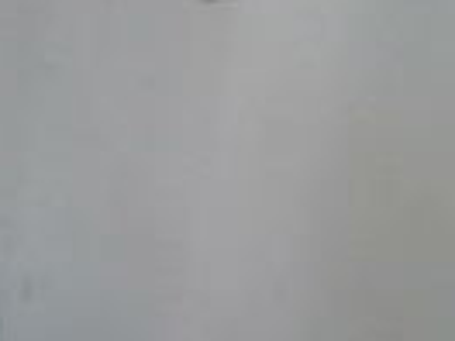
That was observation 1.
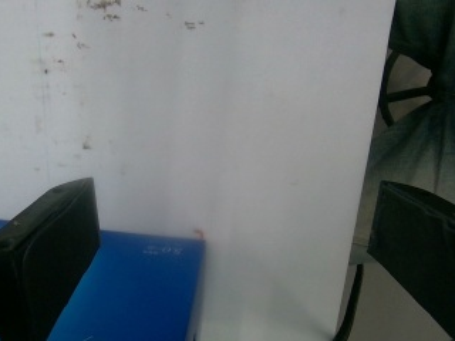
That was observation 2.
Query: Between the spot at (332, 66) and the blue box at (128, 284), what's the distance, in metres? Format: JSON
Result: {"result_m": 0.238}
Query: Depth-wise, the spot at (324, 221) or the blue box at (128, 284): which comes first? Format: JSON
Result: {"result": "blue box at (128, 284)"}
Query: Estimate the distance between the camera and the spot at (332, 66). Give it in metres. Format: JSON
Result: {"result_m": 0.265}
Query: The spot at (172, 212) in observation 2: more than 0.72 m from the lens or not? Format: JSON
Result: {"result": false}
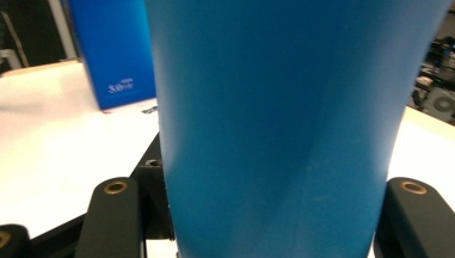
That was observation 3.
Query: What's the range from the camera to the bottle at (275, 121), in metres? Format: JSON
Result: {"result_m": 0.046}
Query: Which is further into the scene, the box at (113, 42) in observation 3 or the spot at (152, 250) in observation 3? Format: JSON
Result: {"result": "box at (113, 42) in observation 3"}
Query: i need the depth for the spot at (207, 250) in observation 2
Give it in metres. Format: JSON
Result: {"result_m": 0.306}
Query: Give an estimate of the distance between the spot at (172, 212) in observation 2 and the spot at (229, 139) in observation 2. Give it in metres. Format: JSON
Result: {"result_m": 0.089}
